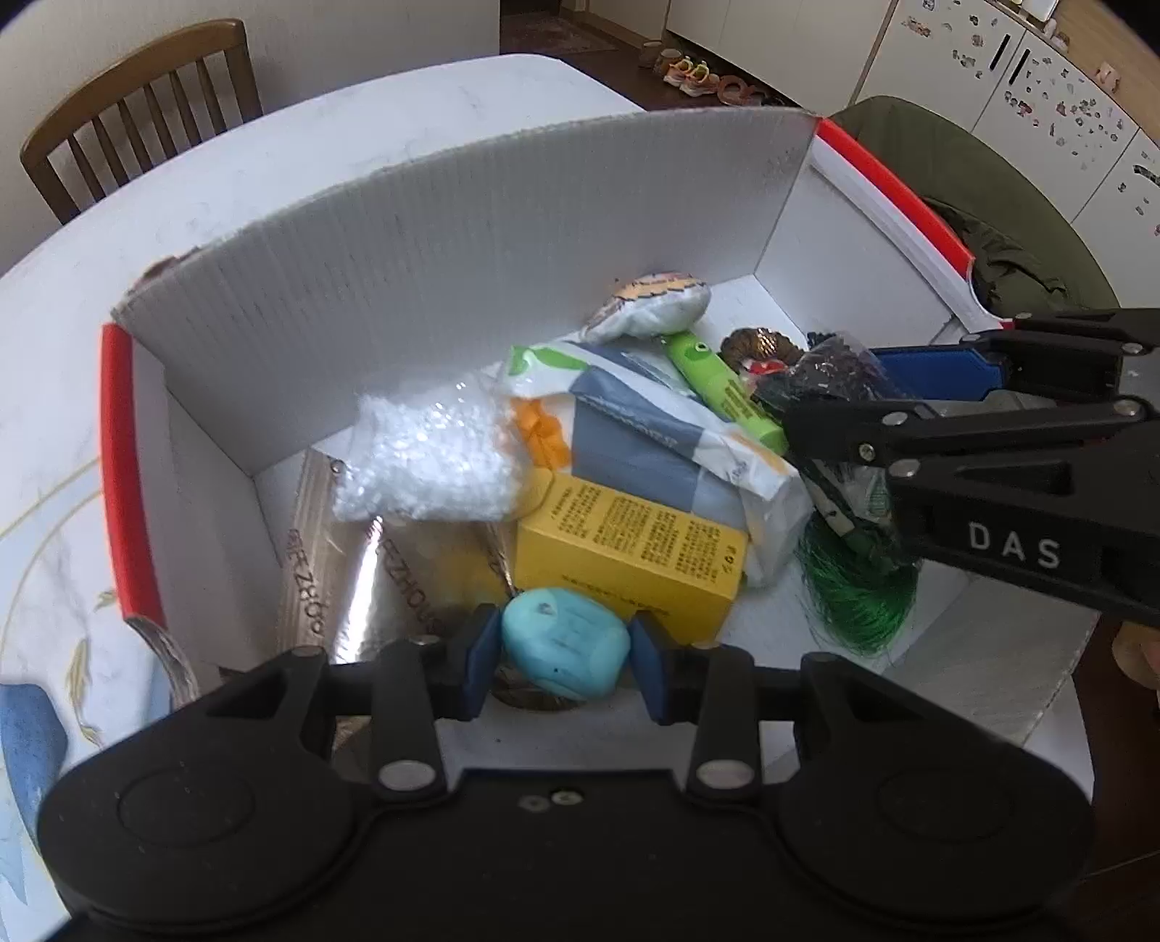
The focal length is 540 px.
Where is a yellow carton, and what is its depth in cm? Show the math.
Pixel: (630, 554)
Endpoints: (518, 522), (735, 595)
Apparent span = √((735 - 518)² + (595 - 522)²) = 229 px
Actual span ≈ 6.8 cm
Depth = focal length × actual span / apparent span = 540 × 6.8 / 229 = 16.0 cm
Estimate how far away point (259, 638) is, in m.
0.134
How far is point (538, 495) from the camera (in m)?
0.171
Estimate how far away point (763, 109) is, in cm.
16.4
